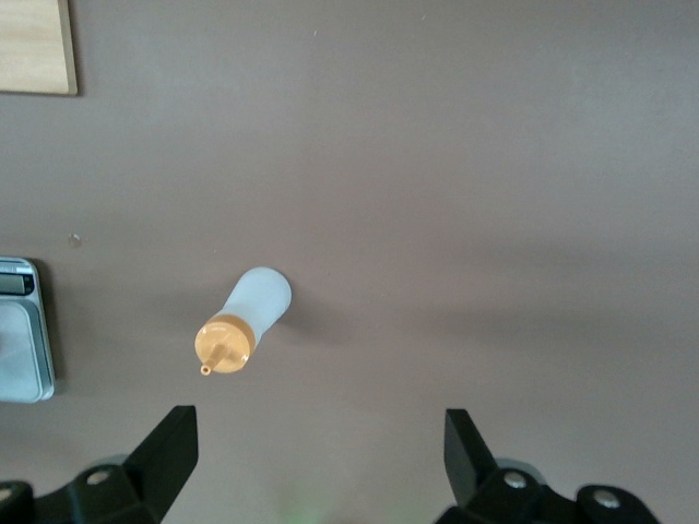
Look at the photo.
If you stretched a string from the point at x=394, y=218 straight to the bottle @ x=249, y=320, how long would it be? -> Roughly 21.1 cm in a straight line.
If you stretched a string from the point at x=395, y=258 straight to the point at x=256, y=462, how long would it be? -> Roughly 37.2 cm in a straight line.
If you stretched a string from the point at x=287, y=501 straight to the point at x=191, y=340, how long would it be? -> Roughly 29.3 cm in a straight line.
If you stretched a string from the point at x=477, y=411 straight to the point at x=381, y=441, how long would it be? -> Roughly 14.1 cm in a straight line.
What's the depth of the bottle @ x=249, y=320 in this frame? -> It's about 41.3 cm away.
